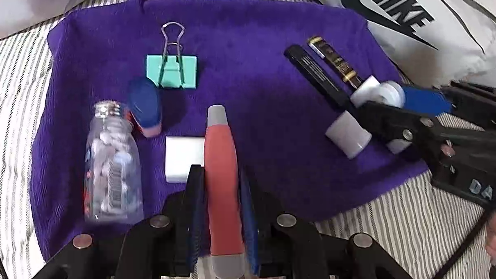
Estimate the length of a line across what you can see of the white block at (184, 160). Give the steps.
Actual size: about 3.0 cm
Edges: (184, 182), (185, 136)
Size in pixels = sqrt((185 - 184)^2 + (182 - 136)^2) = 46 px
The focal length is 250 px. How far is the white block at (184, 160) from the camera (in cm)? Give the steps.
Depth = focal length * actual size / size in pixels = 250 * 3.0 / 46 = 16.3 cm
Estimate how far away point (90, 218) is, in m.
0.117
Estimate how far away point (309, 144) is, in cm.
20.3
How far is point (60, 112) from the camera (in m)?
0.152
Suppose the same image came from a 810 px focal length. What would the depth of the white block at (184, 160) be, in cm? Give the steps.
Depth = focal length * actual size / size in pixels = 810 * 3.0 / 46 = 52.8 cm
